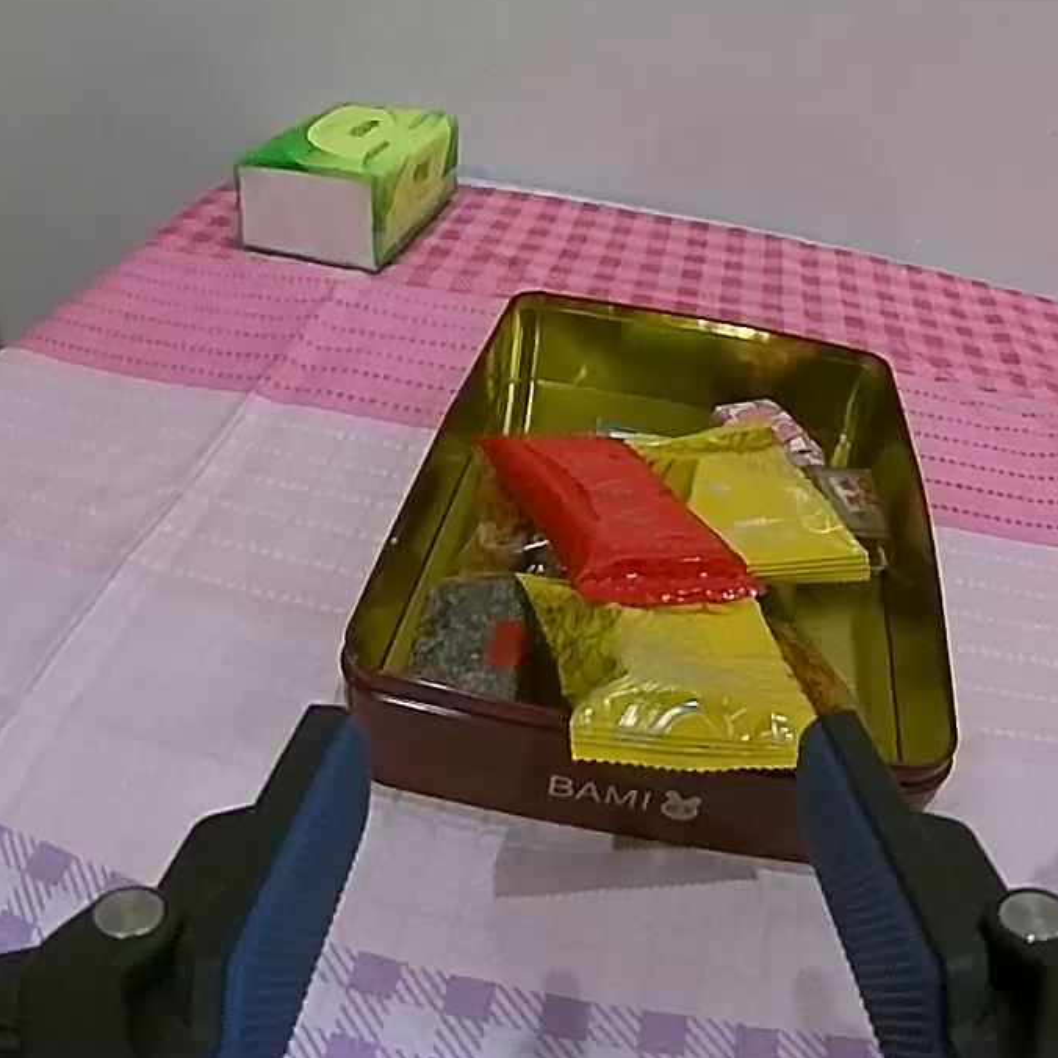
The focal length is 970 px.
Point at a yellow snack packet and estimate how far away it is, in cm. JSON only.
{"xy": [687, 690], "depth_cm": 23.9}
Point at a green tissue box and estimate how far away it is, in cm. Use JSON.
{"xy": [340, 190], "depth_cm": 51.9}
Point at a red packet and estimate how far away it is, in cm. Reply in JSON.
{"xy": [617, 528], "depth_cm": 29.4}
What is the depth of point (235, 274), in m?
0.532
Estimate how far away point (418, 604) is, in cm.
31.5
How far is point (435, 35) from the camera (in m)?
0.625
